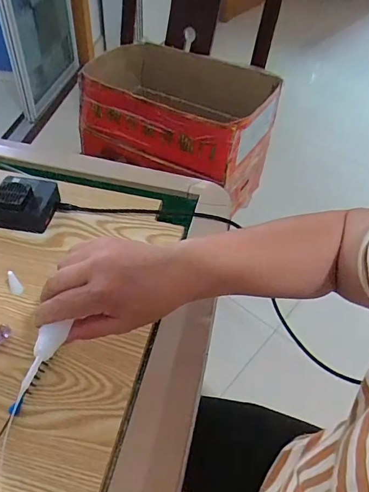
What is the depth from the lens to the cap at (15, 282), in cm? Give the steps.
Opposite edges: (7, 271), (22, 293)
Actual span parallel to the image plane ~ 3.0 cm
Span in pixels = sqrt((22 - 7)**2 + (293 - 271)**2) = 27 px
Focal length ~ 420 px
Depth = focal length * actual span / span in pixels = 420 * 3.0 / 27 = 46.7 cm
